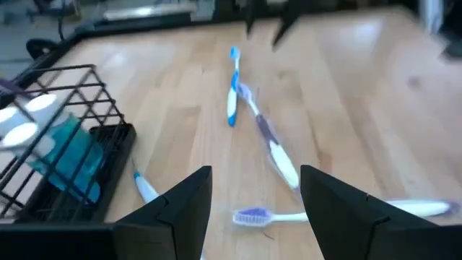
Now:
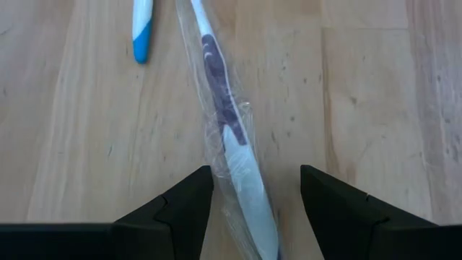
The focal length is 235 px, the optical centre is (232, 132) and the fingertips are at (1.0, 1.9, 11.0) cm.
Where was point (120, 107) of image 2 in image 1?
[223, 143]
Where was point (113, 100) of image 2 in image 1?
[220, 141]
